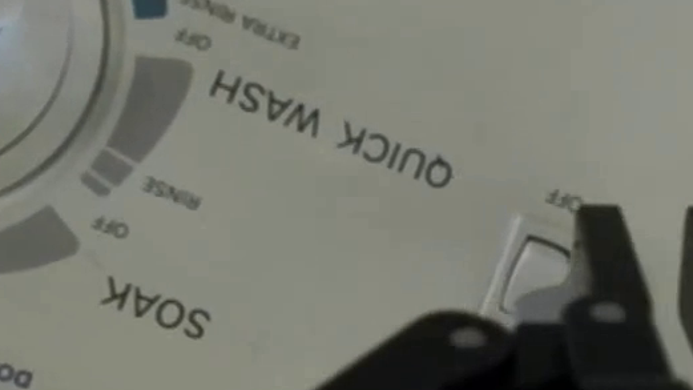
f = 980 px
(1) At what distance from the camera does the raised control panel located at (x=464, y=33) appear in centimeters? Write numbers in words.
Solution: Nineteen centimetres
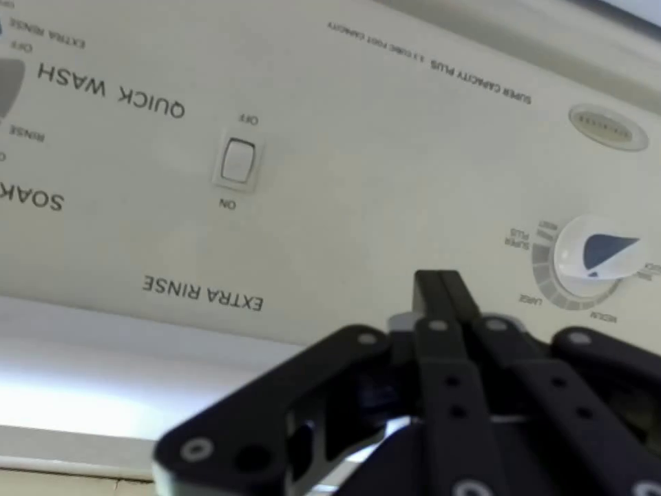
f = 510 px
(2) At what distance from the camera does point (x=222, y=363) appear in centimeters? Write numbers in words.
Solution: Nineteen centimetres
